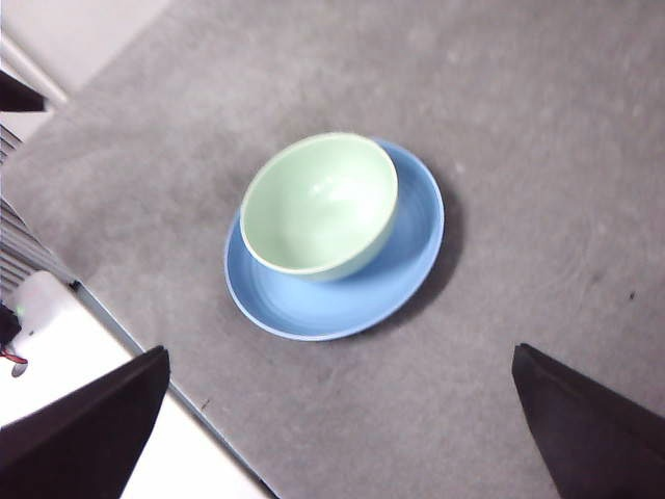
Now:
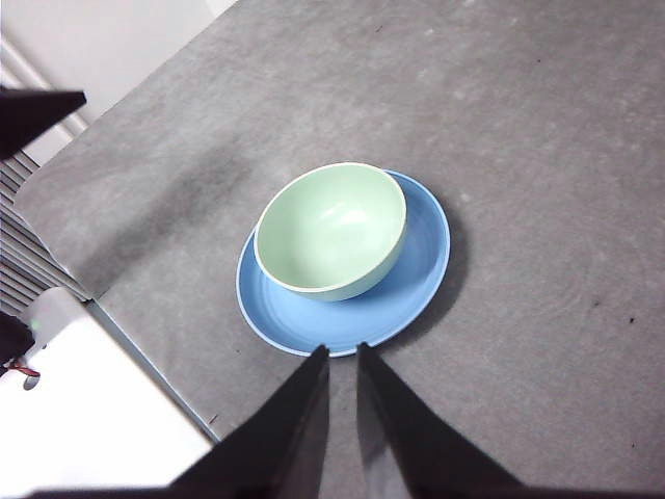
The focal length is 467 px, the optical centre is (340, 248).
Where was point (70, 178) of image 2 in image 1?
[50, 156]
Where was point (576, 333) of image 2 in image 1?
[574, 310]
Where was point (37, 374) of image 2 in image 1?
[25, 361]
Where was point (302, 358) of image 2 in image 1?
[294, 341]
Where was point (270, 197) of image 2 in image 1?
[257, 172]
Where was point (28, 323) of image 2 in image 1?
[14, 309]
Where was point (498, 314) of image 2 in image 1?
[494, 291]
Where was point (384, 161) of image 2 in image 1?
[376, 131]
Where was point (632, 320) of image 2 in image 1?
[632, 296]
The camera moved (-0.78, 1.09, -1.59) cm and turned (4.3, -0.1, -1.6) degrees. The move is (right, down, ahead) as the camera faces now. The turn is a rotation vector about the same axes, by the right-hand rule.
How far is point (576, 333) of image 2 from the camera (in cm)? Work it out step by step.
Same point in image 1: (574, 310)
Lens distortion: small
Without the rotation = (574, 310) rotated by (-4.3, 0.1, 1.6) degrees = (576, 353)
Parallax in y = 353 - 333 = 20 px
Pixels from centre = 353 - 248 = 105 px
Depth = (focal length * move down - pixels from centre * move ahead) / parallax = (467 * 1.09 - 105 * (-1.59)) / 20 = (509.03 - (-166.95)) / 20 = 675.98 / 20 = 33.8 cm
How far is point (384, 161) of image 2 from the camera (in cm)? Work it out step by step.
Same point in image 1: (376, 131)
Lens distortion: small
Without the rotation = (376, 131) rotated by (-4.3, 0.1, 1.6) degrees = (379, 169)
Parallax in y = 169 - 161 = 8 px, too small to triangulate
Depth: about 49.2 cm
